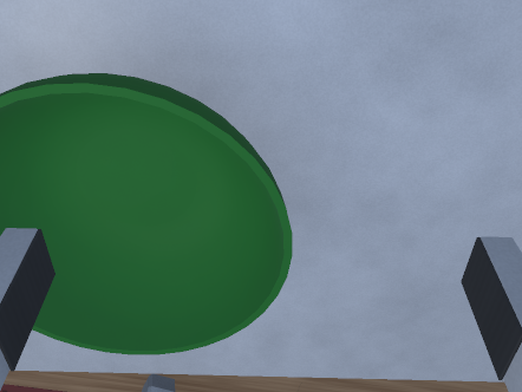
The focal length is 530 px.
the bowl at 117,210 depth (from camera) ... 0.23 m
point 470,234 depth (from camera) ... 0.24 m
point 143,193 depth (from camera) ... 0.23 m
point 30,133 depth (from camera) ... 0.20 m
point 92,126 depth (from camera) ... 0.20 m
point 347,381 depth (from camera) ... 0.32 m
